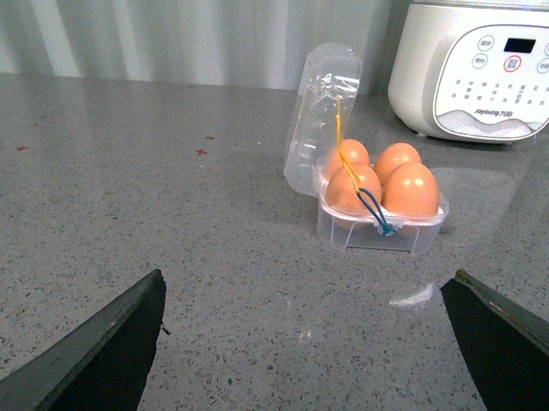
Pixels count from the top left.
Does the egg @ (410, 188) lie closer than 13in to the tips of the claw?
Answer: yes
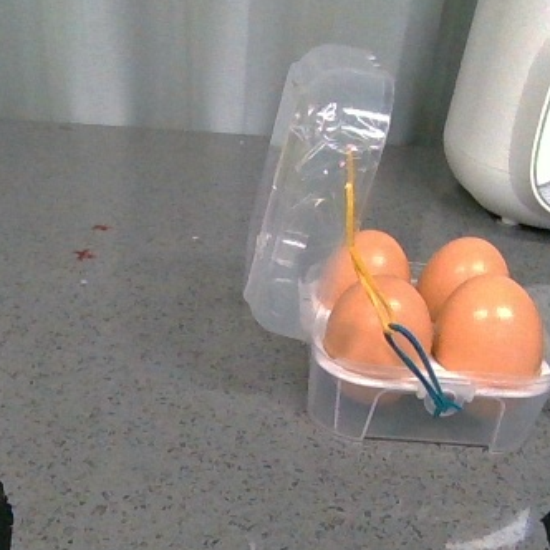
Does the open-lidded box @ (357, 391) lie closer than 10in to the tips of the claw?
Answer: yes
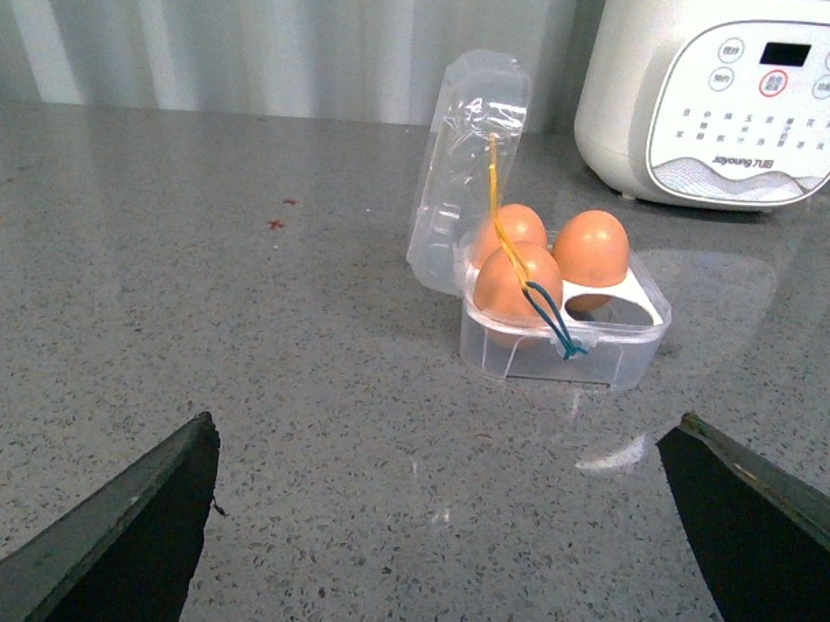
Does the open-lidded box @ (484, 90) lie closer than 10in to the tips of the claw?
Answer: yes
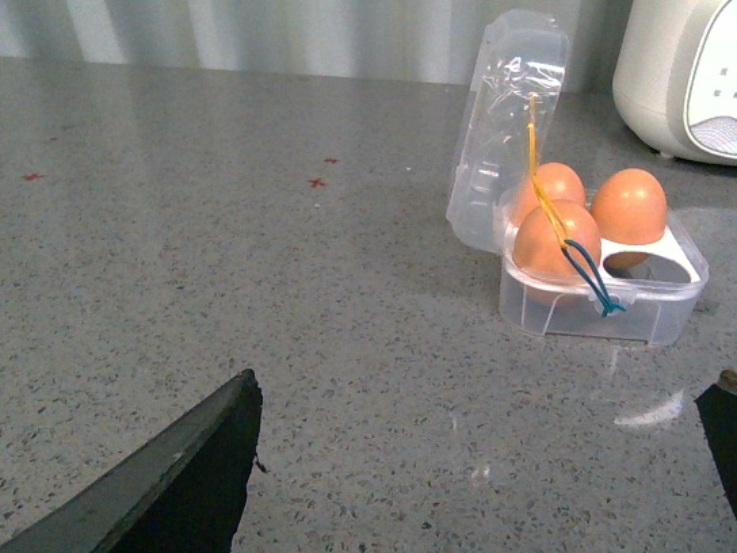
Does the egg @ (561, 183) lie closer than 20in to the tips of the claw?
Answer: yes
